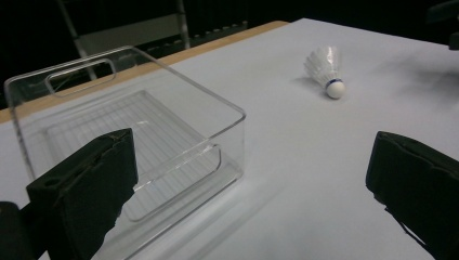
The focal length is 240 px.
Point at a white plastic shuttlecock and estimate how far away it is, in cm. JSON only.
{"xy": [323, 61], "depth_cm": 36.7}
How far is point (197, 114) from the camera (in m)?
0.277
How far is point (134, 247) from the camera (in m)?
0.195
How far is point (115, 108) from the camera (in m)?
0.356
